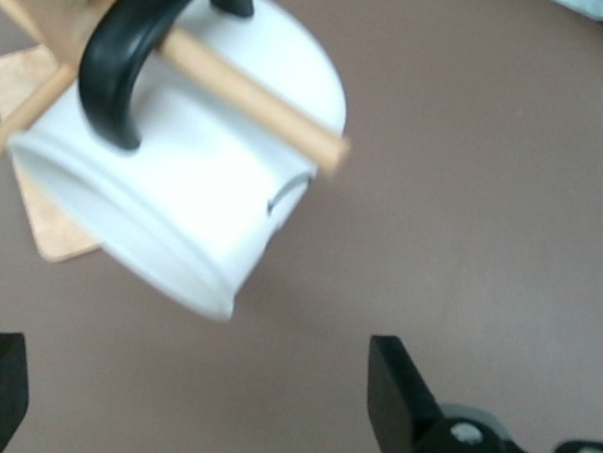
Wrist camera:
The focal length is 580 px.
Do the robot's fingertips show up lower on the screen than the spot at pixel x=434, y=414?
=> no
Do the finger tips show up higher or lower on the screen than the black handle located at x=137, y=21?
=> lower
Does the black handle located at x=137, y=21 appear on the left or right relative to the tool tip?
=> left
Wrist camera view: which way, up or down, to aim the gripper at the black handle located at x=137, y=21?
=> up
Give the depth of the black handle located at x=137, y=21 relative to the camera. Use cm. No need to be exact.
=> 14
